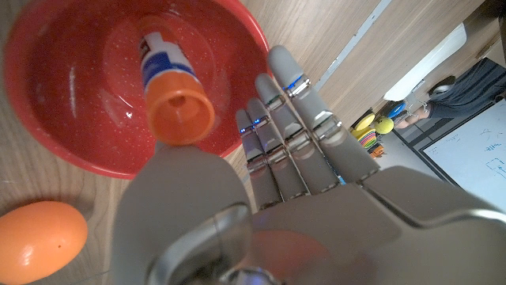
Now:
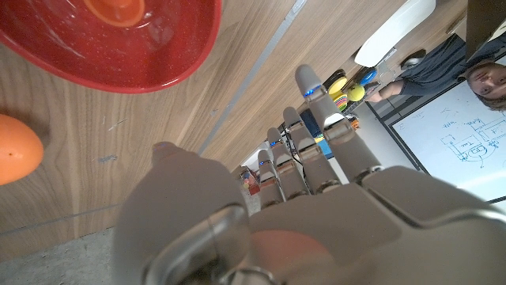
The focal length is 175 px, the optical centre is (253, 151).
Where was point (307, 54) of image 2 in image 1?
[339, 103]
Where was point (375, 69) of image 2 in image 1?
[403, 101]
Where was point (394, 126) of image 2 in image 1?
[425, 151]
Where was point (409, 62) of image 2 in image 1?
[439, 89]
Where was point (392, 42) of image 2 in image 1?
[422, 76]
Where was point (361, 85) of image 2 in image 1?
[389, 118]
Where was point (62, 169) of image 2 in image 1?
[99, 236]
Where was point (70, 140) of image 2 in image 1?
[110, 210]
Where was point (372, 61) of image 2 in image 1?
[401, 95]
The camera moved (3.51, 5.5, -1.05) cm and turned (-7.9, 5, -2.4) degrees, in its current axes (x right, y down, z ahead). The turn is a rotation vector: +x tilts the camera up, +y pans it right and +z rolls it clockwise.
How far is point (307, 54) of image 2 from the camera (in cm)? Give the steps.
In image 1: (339, 103)
Lens distortion: small, but non-square pixels can throw off triangulation
Depth by eye ≈ 36.8 cm
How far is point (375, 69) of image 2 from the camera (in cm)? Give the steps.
In image 1: (403, 101)
Lens distortion: small, but non-square pixels can throw off triangulation
Depth by eye ≈ 67.0 cm
